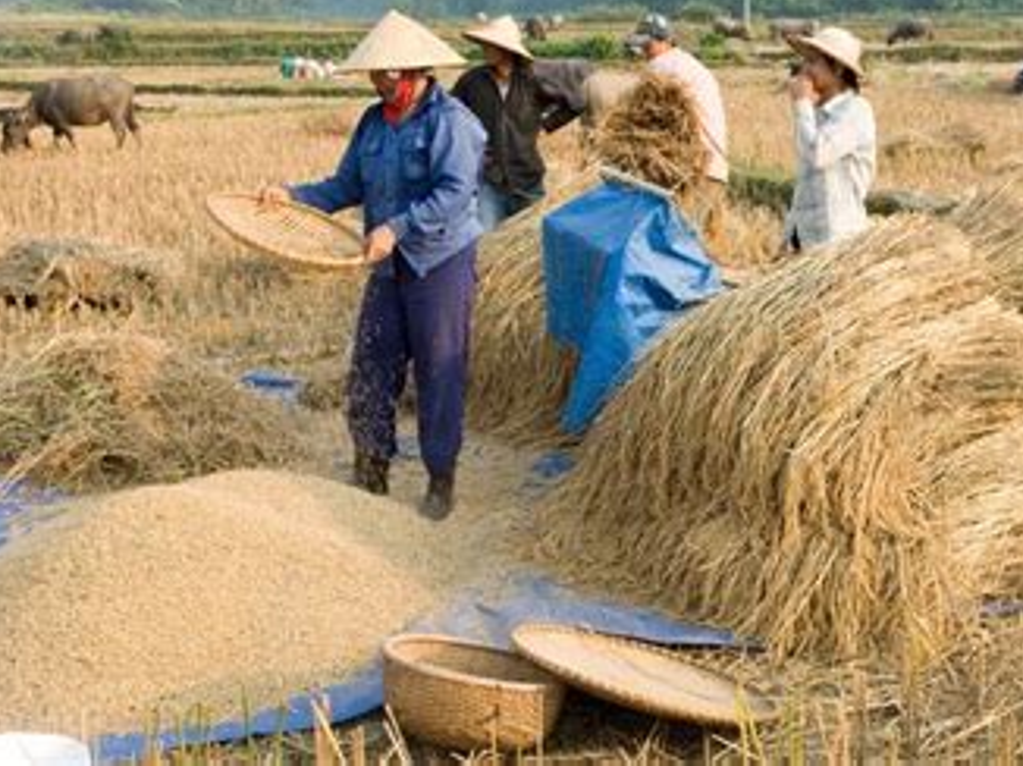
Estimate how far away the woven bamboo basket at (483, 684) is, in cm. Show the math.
Edges: (381, 668), (561, 708)
Real size ≈ 37.5 cm
Size in pixels = √((561 − 381)² + (708 − 668)²) = 184 px
Focal length ≈ 1630 px
Depth = focal length × real size ÷ size in pixels = 1630 × 37.5 ÷ 184 = 332.2 cm
